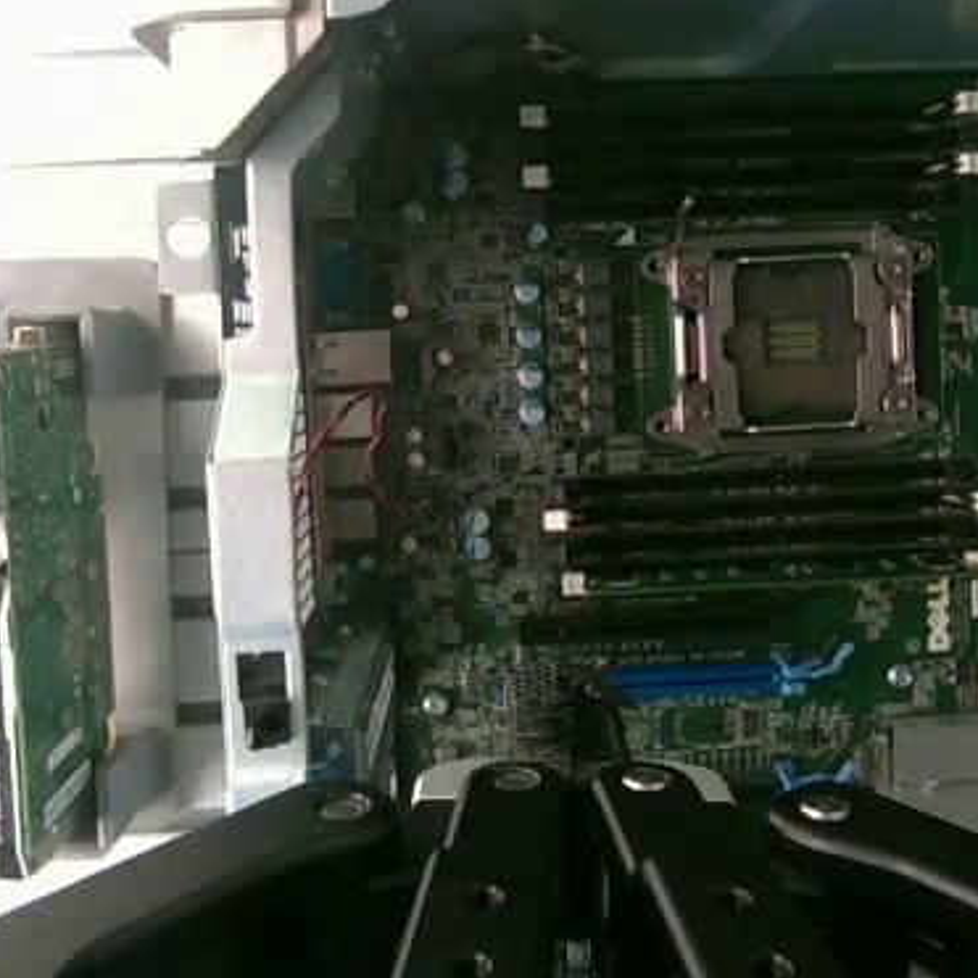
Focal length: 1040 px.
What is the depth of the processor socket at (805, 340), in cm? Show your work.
Actual size ≈ 8.4 cm
Opposite edges: (673, 345), (913, 337)
Size in the image = √((913 − 673)² + (345 − 337)²) = 240 px
Depth = focal length × actual size ÷ size in the image = 1040 × 8.4 ÷ 240 = 36.4 cm
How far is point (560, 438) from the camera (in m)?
0.36
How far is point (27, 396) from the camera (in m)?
0.30
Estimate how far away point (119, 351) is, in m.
0.35
